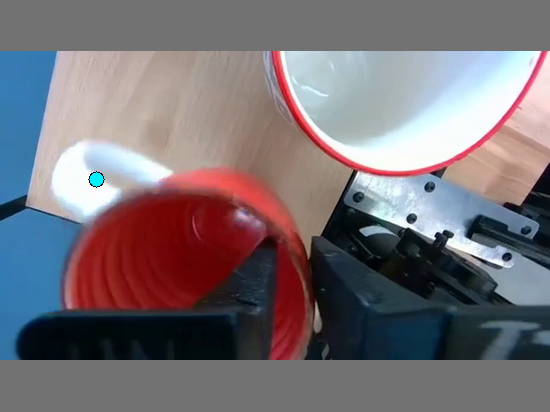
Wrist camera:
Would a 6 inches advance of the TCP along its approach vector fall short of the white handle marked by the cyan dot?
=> No.
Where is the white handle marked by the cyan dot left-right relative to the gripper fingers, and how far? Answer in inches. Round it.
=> Left by 5 inches.
